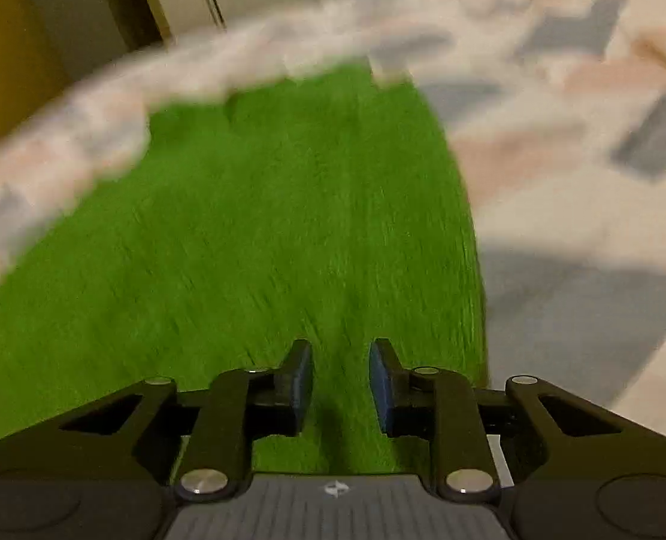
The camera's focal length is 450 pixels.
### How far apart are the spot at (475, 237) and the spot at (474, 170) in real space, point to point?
6 cm

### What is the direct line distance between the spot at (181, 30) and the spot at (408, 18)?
190 cm

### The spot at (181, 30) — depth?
198 cm

